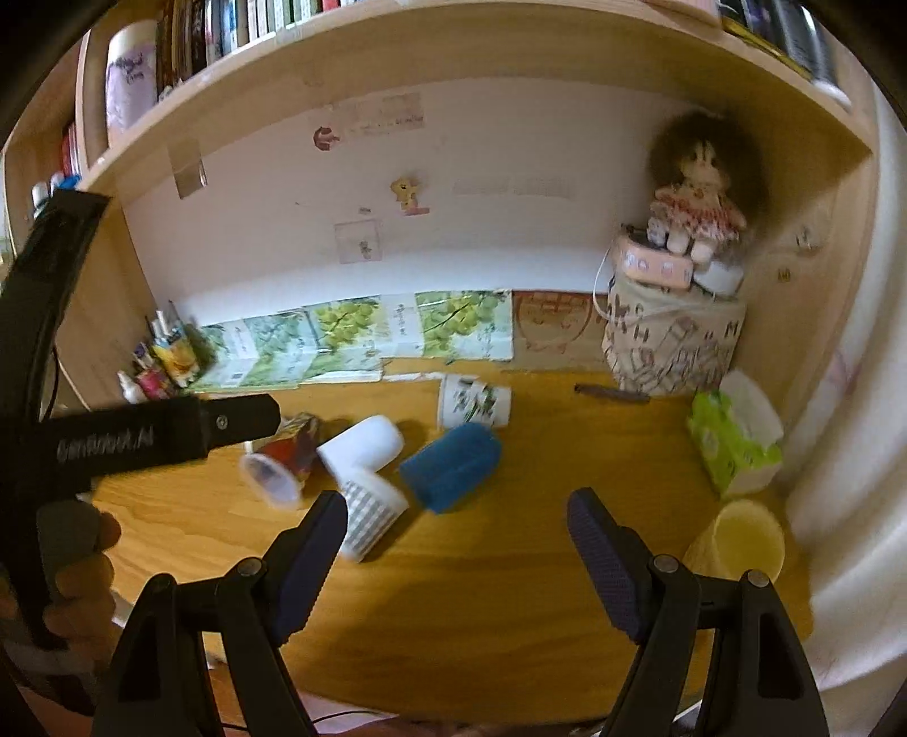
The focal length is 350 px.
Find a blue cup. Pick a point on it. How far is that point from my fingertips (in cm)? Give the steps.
Where the fingertips would meet: at (462, 495), depth ≈ 12.9 cm
Blue cup: at (461, 459), depth ≈ 35.6 cm
Forward = object depth - fingertip depth = 35.6 - 12.9 = 22.7 cm
Right of the fingertips ≈ 0.1 cm
Down from the fingertips ≈ 2.5 cm
Distance = sqrt(forward^2 + right^2 + down^2) = sqrt(22.7^2 + 0.1^2 + 2.5^2) = 22.8 cm
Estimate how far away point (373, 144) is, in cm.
38.6
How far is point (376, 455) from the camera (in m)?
0.386
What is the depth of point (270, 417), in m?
0.134
